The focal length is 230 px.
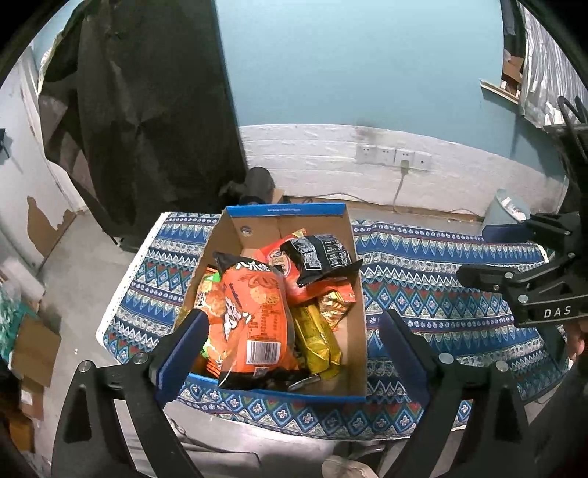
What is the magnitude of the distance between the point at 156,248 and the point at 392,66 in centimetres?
95.3

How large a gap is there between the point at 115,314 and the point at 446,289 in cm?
70.1

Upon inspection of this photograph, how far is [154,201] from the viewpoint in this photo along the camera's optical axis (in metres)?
0.587

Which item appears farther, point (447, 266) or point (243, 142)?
point (243, 142)

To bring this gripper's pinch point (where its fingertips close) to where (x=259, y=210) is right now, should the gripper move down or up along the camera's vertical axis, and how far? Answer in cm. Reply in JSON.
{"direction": "up", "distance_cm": 10.3}

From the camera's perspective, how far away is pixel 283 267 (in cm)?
32.6

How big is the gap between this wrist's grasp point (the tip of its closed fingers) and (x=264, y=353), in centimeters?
8.5

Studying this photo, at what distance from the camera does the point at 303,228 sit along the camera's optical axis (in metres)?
0.424

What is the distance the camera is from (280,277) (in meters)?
0.251

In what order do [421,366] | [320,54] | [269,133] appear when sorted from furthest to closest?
[269,133]
[320,54]
[421,366]

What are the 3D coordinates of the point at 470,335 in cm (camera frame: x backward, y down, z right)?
(-29.8, 16.3, 33.1)

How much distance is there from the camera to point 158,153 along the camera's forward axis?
0.487m

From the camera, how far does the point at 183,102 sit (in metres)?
0.513

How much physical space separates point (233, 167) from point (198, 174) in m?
0.239

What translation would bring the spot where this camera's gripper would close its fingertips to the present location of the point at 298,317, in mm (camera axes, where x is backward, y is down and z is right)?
(-179, 63, 9)

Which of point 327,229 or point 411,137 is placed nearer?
point 327,229

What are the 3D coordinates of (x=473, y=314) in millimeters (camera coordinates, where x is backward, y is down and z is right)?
(-326, 131, 359)

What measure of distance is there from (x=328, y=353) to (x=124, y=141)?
2.143 ft

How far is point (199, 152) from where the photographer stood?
2.154 feet

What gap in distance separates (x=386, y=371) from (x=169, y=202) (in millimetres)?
682

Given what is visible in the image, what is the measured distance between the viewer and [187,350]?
8.3cm

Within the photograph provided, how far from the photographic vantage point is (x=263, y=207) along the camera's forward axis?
399 mm

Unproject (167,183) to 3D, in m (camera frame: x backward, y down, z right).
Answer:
(-0.555, -0.183, -0.356)

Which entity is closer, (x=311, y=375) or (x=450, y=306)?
(x=311, y=375)

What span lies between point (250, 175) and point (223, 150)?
0.194m

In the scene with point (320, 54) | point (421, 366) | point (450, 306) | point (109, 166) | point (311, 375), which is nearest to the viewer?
point (421, 366)

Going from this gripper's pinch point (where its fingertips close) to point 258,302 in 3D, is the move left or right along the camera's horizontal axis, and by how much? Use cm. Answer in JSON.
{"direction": "left", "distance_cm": 3.2}
